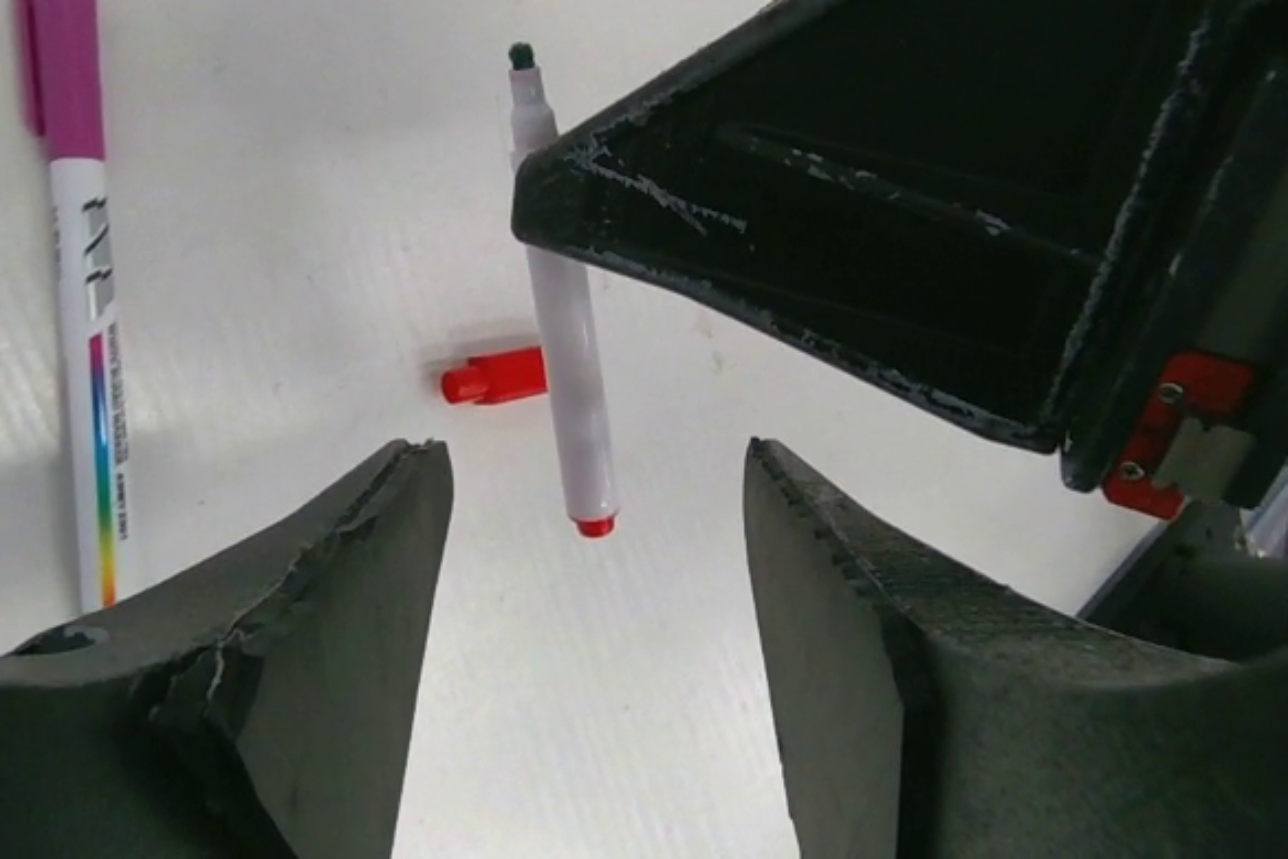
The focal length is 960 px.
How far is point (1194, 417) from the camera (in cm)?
9.7
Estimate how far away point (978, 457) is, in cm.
40.3
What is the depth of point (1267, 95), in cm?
8.4
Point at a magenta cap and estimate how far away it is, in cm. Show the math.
Location: (58, 20)
Endpoints: (22, 61), (96, 57)
Span in the image = √((96 - 22)² + (61 - 57)²) = 74 px
True span ≈ 1.5 cm
Distance = focal length × true span / span in the image = 960 × 1.5 / 74 = 19.5 cm
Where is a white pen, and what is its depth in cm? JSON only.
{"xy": [562, 291], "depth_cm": 15.8}
